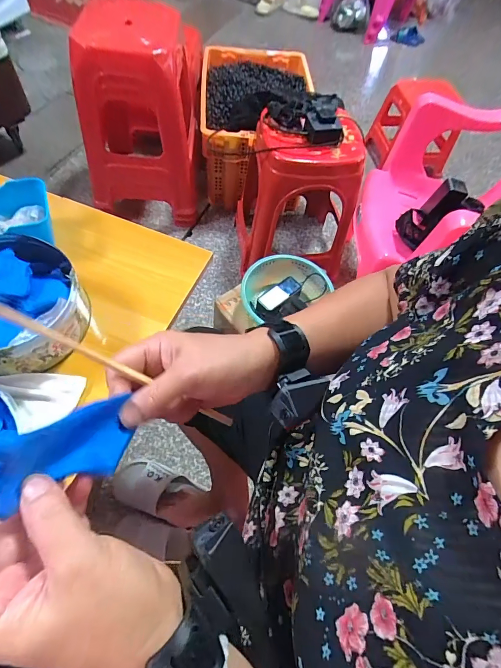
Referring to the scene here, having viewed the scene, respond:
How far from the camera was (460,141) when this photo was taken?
4.638 ft

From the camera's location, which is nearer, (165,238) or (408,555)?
(408,555)

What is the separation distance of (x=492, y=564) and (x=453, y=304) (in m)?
0.159

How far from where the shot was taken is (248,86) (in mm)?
1216

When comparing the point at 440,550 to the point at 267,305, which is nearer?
the point at 440,550

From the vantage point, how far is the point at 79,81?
0.890 metres

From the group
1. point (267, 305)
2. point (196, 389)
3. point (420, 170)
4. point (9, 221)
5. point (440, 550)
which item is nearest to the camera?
point (440, 550)

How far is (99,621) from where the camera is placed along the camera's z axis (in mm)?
166

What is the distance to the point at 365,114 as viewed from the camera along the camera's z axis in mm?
1673

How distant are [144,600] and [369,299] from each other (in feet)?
1.051

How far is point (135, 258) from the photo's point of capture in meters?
0.563

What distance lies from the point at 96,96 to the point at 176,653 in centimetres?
116.5

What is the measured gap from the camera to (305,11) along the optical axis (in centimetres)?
212.8

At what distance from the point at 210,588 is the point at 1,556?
0.386ft

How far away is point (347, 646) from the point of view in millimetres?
172

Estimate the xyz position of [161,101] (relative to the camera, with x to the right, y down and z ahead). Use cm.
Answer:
(-24.1, -63.3, 95.1)

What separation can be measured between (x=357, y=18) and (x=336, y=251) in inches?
80.09

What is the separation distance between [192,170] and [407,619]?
1216 millimetres

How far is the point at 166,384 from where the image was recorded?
0.258 m

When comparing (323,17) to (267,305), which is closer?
(267,305)

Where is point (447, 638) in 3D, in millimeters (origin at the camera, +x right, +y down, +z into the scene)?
(80, 124, 143)

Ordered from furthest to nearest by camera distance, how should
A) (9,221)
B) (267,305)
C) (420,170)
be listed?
(420,170)
(267,305)
(9,221)

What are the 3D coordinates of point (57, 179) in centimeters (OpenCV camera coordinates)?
(-72.3, -57.9, 130.7)
